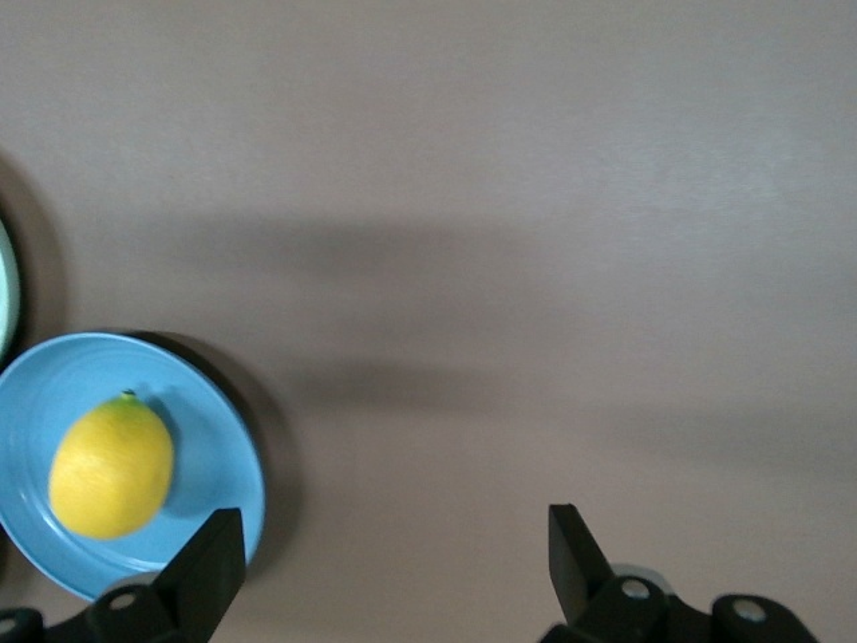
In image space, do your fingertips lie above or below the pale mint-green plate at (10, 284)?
below

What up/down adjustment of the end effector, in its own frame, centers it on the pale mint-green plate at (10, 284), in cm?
6.5 up

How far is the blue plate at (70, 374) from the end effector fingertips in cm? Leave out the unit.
29.7

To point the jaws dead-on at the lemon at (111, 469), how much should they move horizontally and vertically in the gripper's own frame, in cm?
17.2 left, 3.9 down

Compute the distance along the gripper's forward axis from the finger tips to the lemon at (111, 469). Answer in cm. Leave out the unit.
13.0

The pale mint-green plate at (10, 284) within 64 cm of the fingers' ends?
yes

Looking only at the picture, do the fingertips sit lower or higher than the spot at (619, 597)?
higher

